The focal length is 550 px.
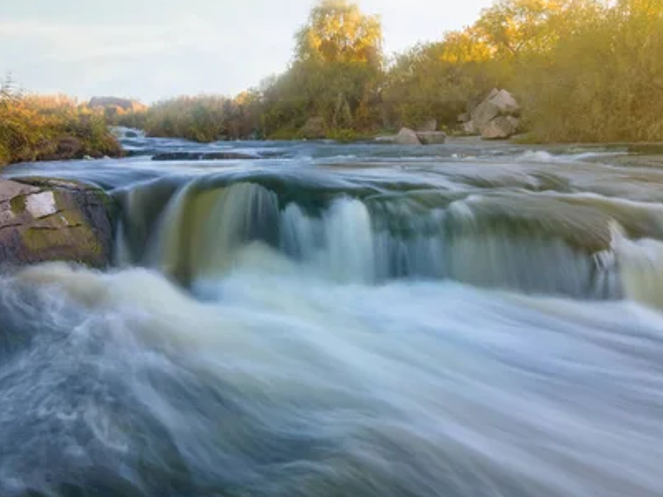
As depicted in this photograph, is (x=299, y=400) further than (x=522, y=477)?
Yes

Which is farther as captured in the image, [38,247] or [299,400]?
[38,247]

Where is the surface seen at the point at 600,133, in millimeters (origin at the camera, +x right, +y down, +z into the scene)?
(9427, -4044, 19081)

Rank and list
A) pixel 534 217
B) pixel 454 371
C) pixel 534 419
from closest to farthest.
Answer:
1. pixel 534 419
2. pixel 454 371
3. pixel 534 217

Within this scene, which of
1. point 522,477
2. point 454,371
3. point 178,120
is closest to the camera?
point 522,477

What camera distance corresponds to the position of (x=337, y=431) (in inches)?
116

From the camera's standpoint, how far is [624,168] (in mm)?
9775

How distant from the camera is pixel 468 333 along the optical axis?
441 centimetres

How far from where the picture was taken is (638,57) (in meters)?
17.9

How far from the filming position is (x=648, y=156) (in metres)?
11.5

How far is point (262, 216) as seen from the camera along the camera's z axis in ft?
20.4

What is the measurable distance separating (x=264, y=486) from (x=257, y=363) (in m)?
1.41

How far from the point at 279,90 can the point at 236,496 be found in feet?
113

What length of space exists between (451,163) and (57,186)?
7.79 metres

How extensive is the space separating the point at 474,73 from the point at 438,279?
99.1 feet

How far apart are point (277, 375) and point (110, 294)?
2022 millimetres

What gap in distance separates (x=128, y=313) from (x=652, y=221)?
508 centimetres

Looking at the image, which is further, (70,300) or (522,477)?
(70,300)

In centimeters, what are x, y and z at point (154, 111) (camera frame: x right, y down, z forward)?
(-955, -742, 2967)

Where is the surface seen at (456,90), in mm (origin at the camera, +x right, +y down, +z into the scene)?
(7232, -9166, 31490)

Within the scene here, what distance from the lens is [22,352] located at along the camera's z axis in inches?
148

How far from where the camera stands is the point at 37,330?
4094mm

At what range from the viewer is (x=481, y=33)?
44.3 metres
